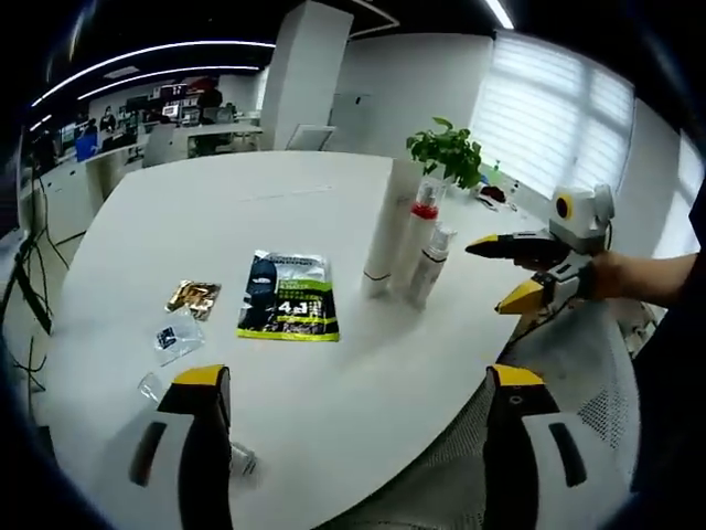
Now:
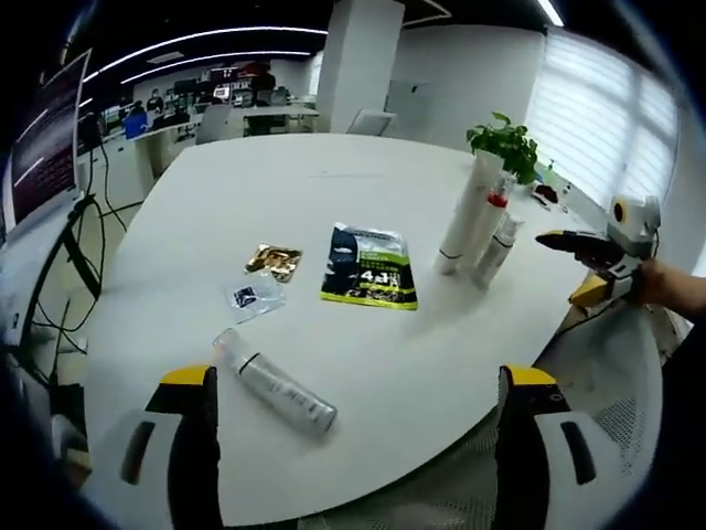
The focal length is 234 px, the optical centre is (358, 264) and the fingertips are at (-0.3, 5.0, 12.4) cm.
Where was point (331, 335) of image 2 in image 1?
[248, 374]
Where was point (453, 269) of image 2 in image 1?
[383, 290]
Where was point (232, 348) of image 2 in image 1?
[154, 393]
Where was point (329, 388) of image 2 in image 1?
[250, 429]
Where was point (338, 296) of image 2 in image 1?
[254, 332]
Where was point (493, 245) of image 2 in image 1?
[423, 261]
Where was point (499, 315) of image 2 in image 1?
[436, 333]
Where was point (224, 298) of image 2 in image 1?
[148, 340]
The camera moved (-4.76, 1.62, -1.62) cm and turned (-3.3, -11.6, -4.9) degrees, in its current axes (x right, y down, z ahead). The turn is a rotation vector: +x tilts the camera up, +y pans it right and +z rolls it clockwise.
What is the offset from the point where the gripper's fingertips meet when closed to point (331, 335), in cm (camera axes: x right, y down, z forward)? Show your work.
Same point in image 1: (248, 374)
Lens distortion: too large to triangulate
Depth: about 23.6 cm
Right of the camera: about -2.8 cm
Down from the camera: about 7.4 cm
From the fingertips = (right, down, depth) - fingertips = (-2.8, 7.4, 23.6) - (-0.3, 5.0, 12.4) = (-2.5, 2.4, 11.2) cm
Is that point where the fingertips would close? no
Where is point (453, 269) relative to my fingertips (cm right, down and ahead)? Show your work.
Same point in image 1: (383, 290)
Lens distortion: too large to triangulate
Depth: about 33.8 cm
Right of the camera: about 14.7 cm
Down from the camera: about 0.8 cm
From the fingertips = (right, down, depth) - fingertips = (14.7, 0.8, 33.8) - (-0.3, 5.0, 12.4) = (15.0, -4.2, 21.4) cm
Is that point where the fingertips would close? no
